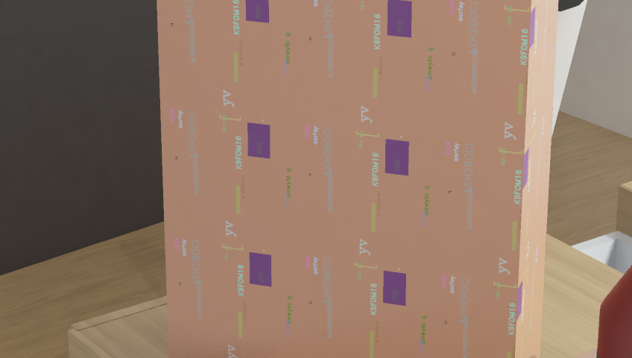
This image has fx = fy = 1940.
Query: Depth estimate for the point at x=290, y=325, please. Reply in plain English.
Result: It's roughly 89 centimetres from the lens.
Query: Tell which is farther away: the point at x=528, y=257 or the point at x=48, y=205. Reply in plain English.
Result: Farther: the point at x=48, y=205
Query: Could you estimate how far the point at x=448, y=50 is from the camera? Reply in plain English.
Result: Estimated at 81 centimetres.
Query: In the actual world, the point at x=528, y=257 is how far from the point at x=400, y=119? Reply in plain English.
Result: Estimated: 9 centimetres.
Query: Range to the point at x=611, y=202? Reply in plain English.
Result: 455 centimetres from the camera.
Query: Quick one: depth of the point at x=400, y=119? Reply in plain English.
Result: The point at x=400, y=119 sits about 83 centimetres away.
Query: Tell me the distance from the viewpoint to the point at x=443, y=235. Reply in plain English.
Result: 85 centimetres from the camera.
